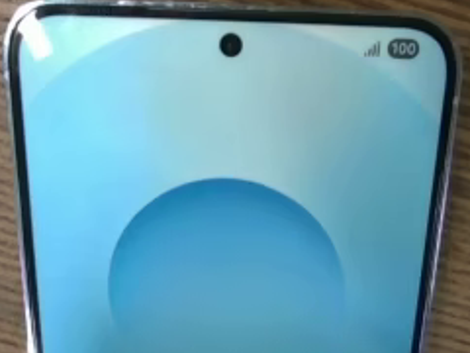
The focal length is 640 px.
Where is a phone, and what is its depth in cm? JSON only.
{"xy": [232, 132], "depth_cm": 10.0}
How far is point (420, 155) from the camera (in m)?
0.103
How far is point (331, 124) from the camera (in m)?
0.099
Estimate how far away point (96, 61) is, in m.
0.097
